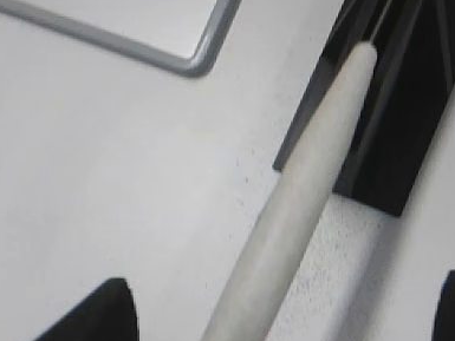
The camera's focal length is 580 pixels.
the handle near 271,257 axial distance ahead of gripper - 5.7 centimetres
